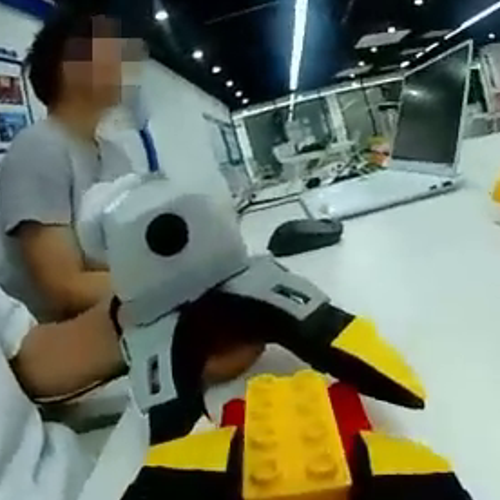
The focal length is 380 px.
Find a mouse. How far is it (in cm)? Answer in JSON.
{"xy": [298, 236], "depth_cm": 47.8}
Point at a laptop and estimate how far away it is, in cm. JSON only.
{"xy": [430, 118], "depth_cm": 68.3}
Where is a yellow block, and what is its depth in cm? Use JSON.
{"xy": [298, 480], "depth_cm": 8.7}
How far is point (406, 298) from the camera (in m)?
0.289
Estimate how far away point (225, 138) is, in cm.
599.1
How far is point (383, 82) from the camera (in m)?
5.248
